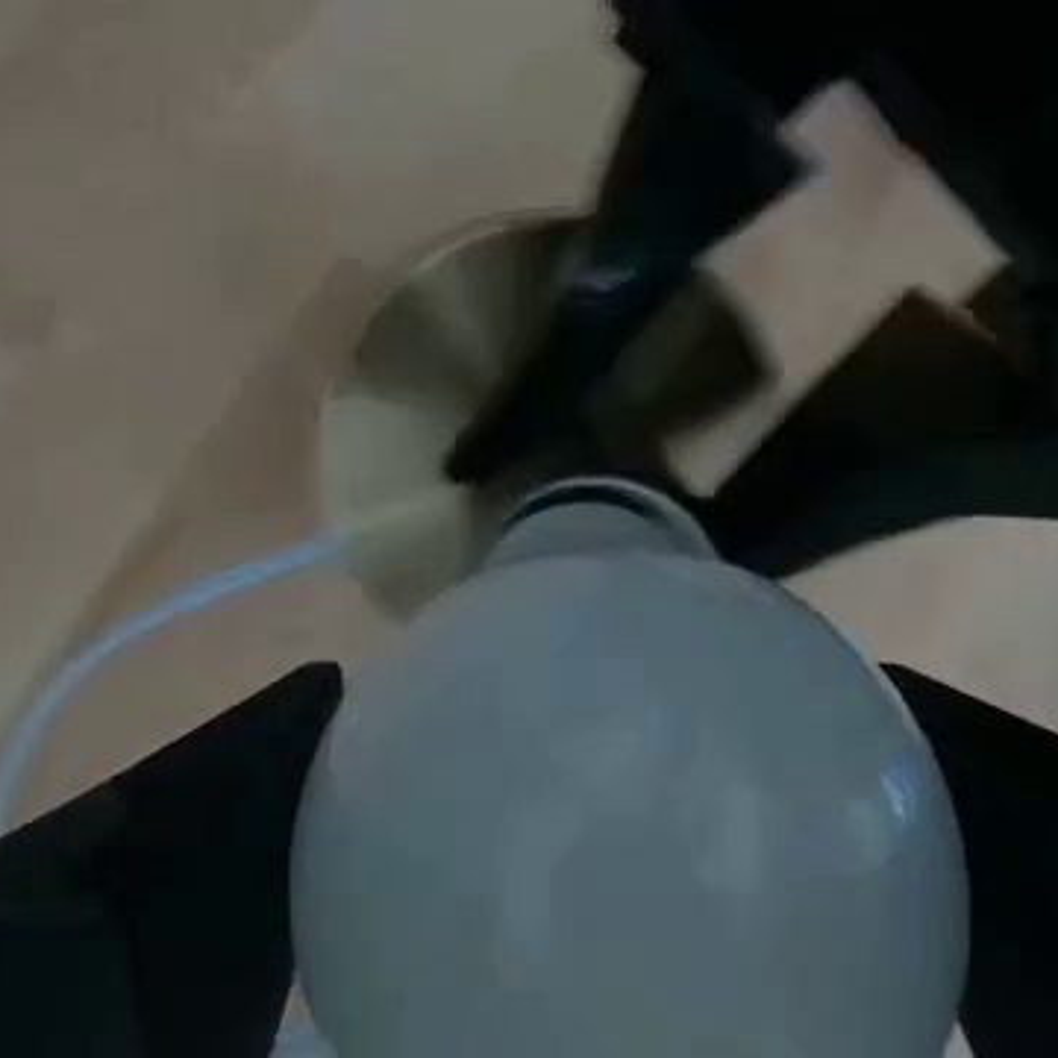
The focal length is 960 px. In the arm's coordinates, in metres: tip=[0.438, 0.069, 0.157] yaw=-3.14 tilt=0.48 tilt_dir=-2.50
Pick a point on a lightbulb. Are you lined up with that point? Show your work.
Lightbulb: at (627, 794)
Spot straight below the gripper: (600, 697)
Error right in the picture ≈ -0.015 m, ignoring height (the point only appears right of the landing spot because of the viewpoint)
Error up in the picture ≈ 0.001 m
Picture right, in the arm's axes = (cos(yaw), sin(yaw)) = (cos(-3.14), sin(-3.14)) = (-1.000, -0.002)
Picture up, in the arm's axes = (-sin(yaw), cos(yaw)) = (0.002, -1.000)
Move = error right * picture right + error up * picture up = -0.015 * (-1.000, -0.002) + 0.001 * (0.002, -1.000) = (0.015, -0.001) m
New position = tip + move = (0.438, 0.069) + (0.015, -0.001) = (0.453, 0.068) m
Distance to move = sqrt(0.015^2 + (-0.001)^2) = 0.015 m
Lined up (within 0.02 m)? 0.015 < 0.02, so yes
